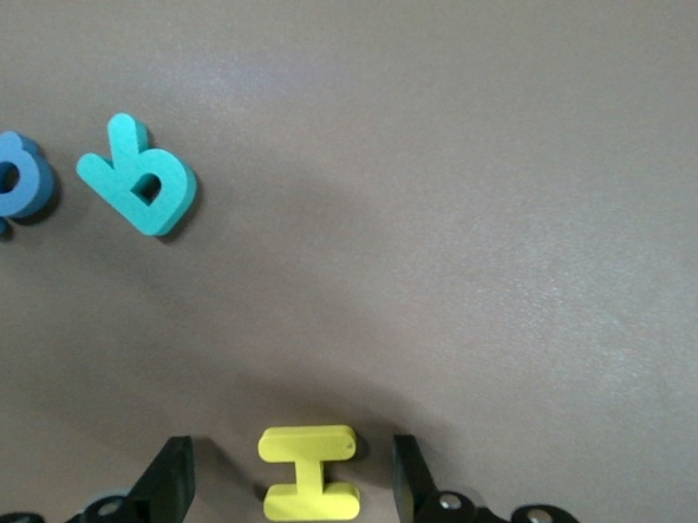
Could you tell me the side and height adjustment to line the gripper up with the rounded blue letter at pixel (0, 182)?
left 97 millimetres, up 95 millimetres

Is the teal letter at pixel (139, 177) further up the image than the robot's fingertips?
yes

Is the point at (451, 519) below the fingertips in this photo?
yes

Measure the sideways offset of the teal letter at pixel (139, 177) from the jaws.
left 47 millimetres

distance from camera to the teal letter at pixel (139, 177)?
approximately 143 millimetres

